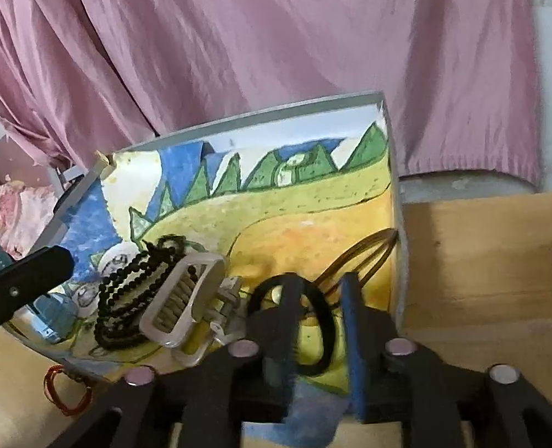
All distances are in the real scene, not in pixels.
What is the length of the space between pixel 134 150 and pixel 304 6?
17.77 inches

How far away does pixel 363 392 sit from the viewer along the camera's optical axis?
0.068m

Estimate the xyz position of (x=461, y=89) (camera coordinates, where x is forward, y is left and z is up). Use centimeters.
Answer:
(60.0, -38.9, 28.3)

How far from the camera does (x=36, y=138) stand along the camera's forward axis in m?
0.978

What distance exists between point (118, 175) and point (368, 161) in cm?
30.3

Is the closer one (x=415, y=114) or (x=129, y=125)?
(x=415, y=114)

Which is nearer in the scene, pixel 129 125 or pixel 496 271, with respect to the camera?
pixel 496 271

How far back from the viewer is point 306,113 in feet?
0.954

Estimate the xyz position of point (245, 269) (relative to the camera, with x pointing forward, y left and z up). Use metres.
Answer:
(0.217, 0.020, -0.029)

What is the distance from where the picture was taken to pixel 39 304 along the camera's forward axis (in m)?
0.213

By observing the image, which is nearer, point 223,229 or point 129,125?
point 223,229

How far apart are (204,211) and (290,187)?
0.077 metres

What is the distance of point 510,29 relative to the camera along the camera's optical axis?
0.442 m

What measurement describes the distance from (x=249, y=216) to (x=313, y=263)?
0.247 ft

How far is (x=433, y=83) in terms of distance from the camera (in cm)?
61.9

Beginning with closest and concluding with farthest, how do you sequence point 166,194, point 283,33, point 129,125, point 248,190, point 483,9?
point 248,190 → point 166,194 → point 483,9 → point 283,33 → point 129,125

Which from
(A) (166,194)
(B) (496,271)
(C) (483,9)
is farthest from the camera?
(C) (483,9)

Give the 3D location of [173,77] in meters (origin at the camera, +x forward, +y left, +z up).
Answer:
(0.740, 0.256, 0.345)

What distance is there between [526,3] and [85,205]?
2.536 ft

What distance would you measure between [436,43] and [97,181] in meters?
0.639

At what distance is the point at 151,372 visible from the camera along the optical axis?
72mm

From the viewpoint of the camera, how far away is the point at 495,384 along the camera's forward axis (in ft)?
0.188

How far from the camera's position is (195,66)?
2.455 feet
